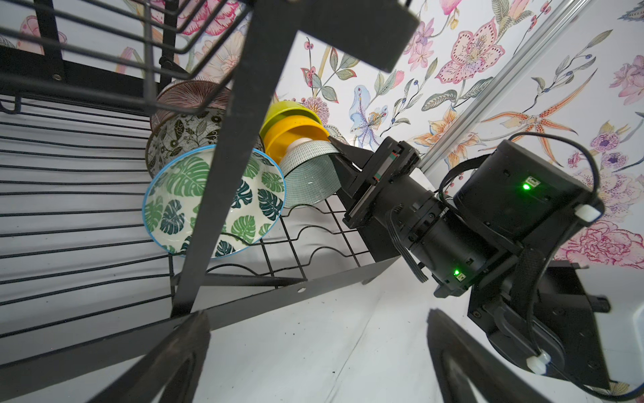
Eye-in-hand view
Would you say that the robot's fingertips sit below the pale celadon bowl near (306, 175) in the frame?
Yes.
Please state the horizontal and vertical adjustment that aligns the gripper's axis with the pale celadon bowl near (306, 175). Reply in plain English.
It's 1.4 cm to the left and 3.5 cm down.
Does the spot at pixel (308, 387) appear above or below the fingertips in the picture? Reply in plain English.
In the picture, the spot at pixel (308, 387) is below the fingertips.
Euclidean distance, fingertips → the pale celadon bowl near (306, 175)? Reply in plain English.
About 25.2 cm straight-line.
